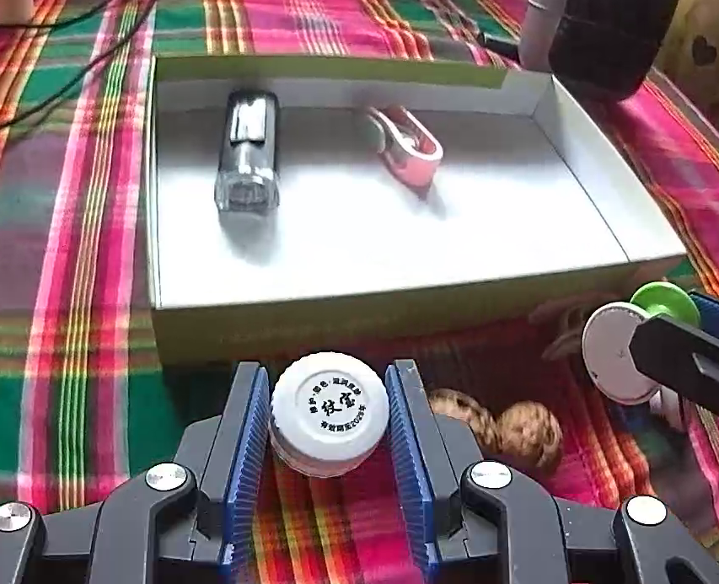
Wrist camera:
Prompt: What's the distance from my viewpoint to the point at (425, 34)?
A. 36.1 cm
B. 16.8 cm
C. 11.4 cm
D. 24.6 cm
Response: A.

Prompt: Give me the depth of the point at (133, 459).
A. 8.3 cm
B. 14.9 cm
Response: B.

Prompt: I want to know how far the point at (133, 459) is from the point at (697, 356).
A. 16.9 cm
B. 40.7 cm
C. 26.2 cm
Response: A.

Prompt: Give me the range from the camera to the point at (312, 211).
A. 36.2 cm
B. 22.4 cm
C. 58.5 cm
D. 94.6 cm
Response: B.

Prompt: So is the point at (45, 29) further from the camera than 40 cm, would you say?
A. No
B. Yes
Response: A.

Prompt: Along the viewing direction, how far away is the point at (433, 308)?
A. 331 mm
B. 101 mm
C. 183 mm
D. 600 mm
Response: C.

